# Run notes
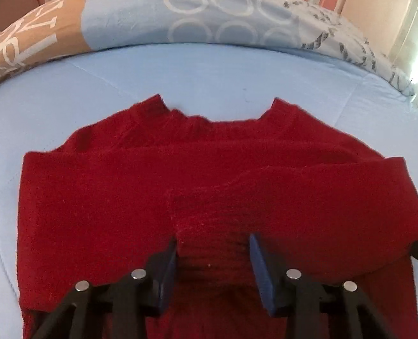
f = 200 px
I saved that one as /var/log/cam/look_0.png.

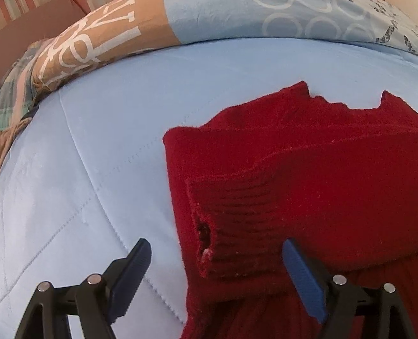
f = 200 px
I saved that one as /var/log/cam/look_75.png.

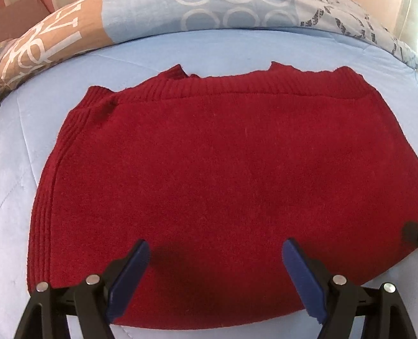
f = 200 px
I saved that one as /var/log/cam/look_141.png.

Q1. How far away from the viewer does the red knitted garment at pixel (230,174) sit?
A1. 14.3 centimetres

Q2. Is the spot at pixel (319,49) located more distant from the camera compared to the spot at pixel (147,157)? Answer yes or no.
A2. yes

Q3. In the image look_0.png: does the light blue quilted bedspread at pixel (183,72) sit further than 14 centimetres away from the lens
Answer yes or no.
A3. yes

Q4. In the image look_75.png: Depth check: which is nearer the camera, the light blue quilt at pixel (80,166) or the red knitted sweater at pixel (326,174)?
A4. the red knitted sweater

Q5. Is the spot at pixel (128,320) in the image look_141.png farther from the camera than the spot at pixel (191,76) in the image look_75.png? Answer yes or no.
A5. no

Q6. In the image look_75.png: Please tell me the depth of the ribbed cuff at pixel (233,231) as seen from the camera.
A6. 11.3 centimetres

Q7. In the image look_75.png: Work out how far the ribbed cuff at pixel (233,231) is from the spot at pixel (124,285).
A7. 6.9 centimetres

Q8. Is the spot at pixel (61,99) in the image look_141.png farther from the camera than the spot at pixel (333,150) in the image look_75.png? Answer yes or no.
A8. yes

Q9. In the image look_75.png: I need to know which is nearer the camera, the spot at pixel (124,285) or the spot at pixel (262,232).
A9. the spot at pixel (124,285)

